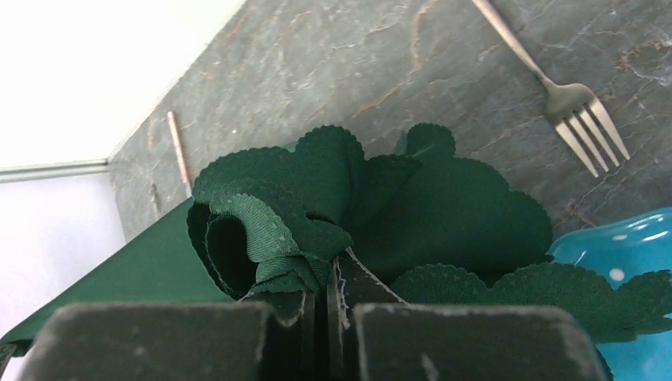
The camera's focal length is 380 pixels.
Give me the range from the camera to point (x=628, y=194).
8.6 inches.
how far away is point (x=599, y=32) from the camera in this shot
8.5 inches.
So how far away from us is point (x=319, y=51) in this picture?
14.3 inches.
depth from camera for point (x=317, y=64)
14.5 inches.
